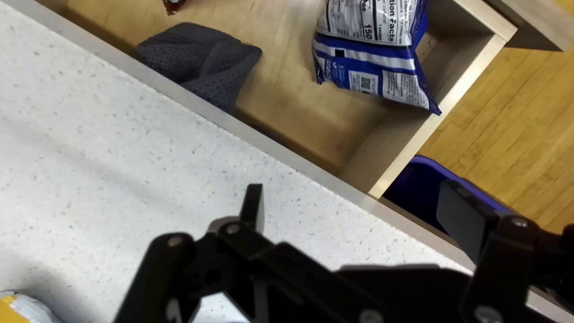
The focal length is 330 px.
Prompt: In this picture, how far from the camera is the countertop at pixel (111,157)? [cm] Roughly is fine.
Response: 23 cm or so.

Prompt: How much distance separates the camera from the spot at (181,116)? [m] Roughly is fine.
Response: 0.22 m, roughly.

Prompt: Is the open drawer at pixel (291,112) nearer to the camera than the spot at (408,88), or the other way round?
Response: Looks like the spot at (408,88).

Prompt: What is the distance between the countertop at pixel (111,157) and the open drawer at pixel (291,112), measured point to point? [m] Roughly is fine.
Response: I get 0.20 m.

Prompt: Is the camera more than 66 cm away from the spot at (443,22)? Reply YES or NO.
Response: NO.

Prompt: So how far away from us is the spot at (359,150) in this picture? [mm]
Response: Maybe 377 mm.

